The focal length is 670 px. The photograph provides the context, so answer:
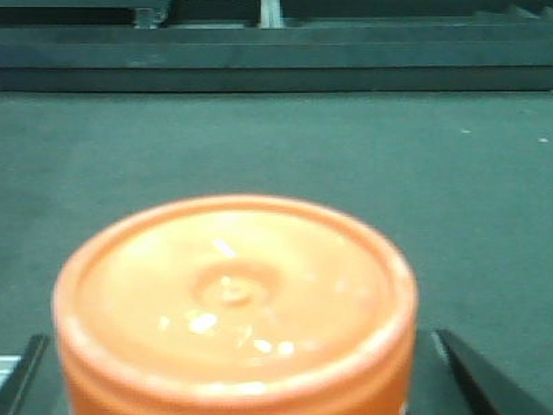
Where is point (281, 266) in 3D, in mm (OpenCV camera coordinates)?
(1, 8, 89)

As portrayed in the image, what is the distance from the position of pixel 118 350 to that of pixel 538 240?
65.5cm

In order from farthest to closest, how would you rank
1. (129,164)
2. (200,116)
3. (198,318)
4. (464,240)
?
(200,116), (129,164), (464,240), (198,318)

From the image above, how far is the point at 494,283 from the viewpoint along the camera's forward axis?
0.60 meters

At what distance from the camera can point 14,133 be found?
36.21 inches

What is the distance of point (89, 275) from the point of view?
0.09m

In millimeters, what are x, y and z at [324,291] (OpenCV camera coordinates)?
(6, 10, 84)

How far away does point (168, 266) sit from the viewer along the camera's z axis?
0.291 feet

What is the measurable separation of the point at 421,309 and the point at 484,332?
0.05 m

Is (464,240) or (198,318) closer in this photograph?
(198,318)

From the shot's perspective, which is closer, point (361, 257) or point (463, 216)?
point (361, 257)

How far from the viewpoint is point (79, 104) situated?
3.365 ft

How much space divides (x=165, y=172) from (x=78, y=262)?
0.73 metres

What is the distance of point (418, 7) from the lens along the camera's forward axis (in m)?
2.04

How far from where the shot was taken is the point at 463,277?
2.006ft

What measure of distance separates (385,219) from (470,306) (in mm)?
159

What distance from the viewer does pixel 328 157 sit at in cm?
85.4
